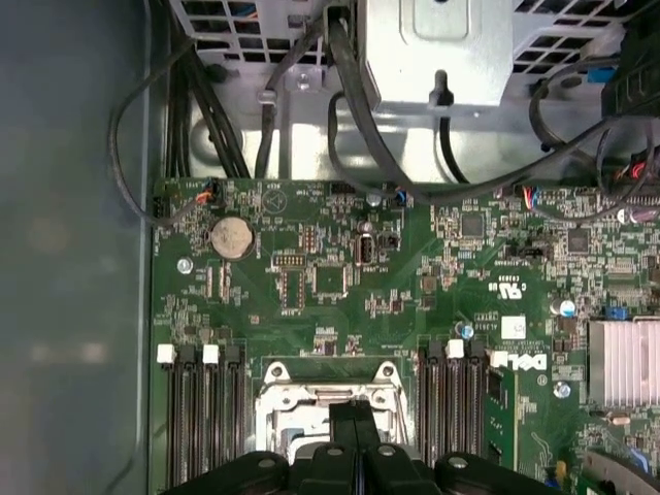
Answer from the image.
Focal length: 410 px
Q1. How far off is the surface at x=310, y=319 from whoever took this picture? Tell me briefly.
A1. The distance from the camera to the surface at x=310, y=319 is 8.1 inches.

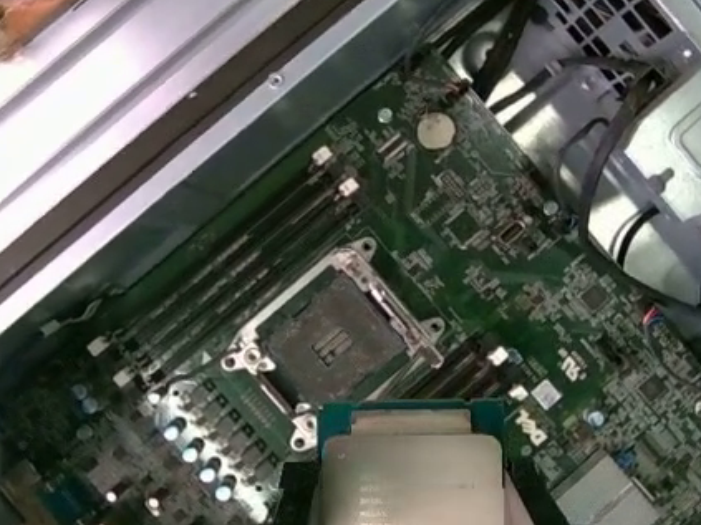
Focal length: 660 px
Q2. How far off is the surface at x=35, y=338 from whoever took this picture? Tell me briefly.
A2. The distance from the camera to the surface at x=35, y=338 is 11.7 inches.

